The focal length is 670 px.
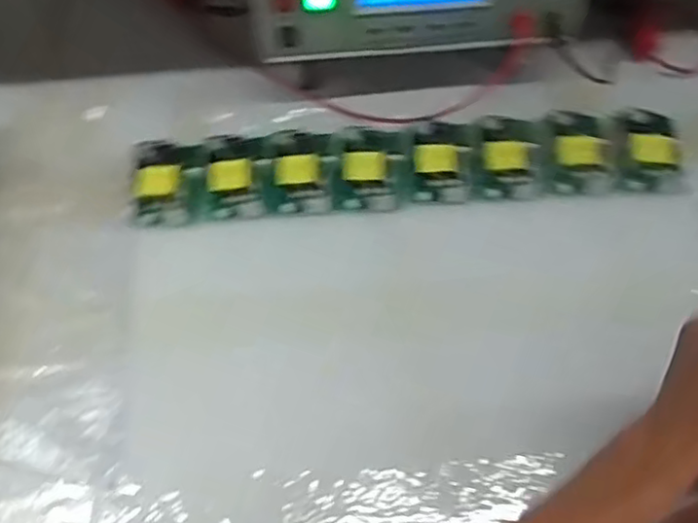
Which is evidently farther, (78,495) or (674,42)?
(674,42)

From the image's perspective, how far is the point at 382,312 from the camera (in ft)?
1.861

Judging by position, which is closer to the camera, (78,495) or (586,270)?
(78,495)

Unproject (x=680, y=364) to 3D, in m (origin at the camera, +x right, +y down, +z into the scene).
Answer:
(0.186, 0.057, 0.377)

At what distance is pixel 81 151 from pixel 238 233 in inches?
7.10

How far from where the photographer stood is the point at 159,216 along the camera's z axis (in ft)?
1.893

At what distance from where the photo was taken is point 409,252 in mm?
571

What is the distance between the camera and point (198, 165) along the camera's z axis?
0.592 meters

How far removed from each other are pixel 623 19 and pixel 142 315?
0.572 meters

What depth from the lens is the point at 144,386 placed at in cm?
54.1

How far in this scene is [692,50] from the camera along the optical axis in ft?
2.079

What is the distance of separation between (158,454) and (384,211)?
0.880 ft

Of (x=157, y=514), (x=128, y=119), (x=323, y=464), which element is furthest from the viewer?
(x=128, y=119)

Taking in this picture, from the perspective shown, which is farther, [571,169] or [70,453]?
[571,169]

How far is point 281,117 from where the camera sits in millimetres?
659

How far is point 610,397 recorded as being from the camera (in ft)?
1.770

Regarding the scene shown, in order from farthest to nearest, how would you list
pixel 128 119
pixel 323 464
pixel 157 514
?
pixel 128 119, pixel 323 464, pixel 157 514

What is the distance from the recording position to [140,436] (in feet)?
1.699

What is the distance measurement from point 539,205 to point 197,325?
0.308 meters

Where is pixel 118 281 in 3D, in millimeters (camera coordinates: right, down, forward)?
(-194, 17, 566)

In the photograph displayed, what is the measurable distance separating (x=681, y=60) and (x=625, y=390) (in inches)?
12.59

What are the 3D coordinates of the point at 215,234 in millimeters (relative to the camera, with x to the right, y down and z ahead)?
(-114, -23, 576)

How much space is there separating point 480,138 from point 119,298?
337 mm
